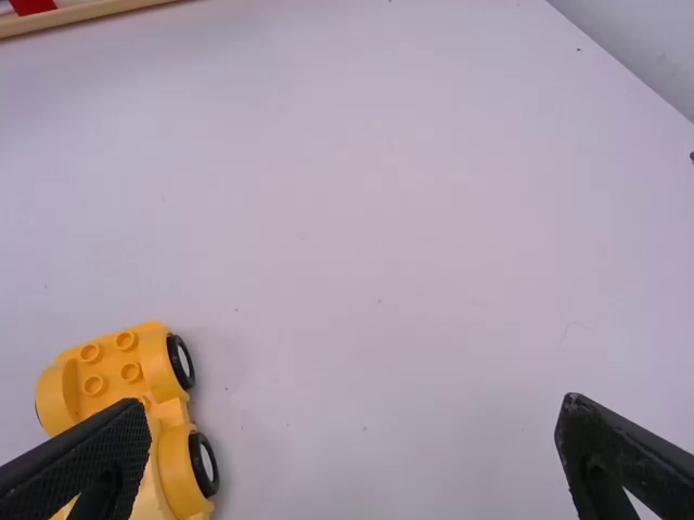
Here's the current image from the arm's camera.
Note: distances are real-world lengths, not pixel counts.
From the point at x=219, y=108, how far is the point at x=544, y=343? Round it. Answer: Estimated: 27 centimetres.
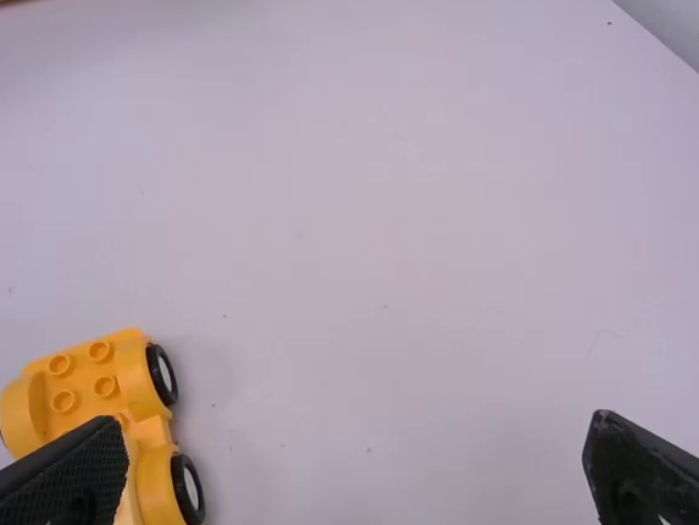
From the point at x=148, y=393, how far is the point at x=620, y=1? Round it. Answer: Estimated: 44 centimetres.
